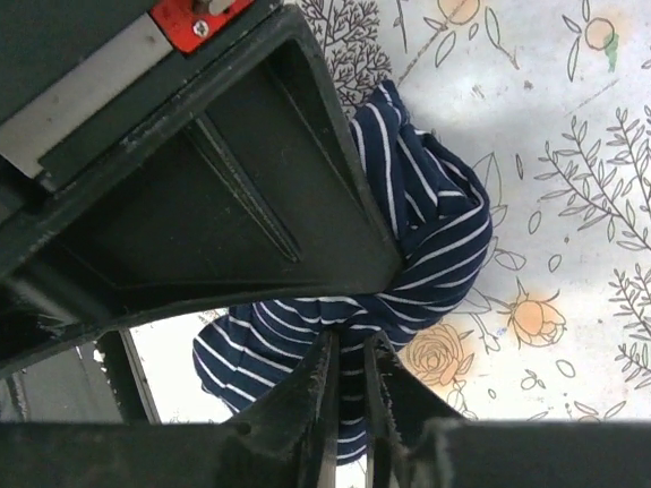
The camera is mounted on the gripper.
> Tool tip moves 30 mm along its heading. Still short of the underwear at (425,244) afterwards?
no
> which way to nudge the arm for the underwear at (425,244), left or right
right
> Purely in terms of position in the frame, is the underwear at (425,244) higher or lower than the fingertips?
higher
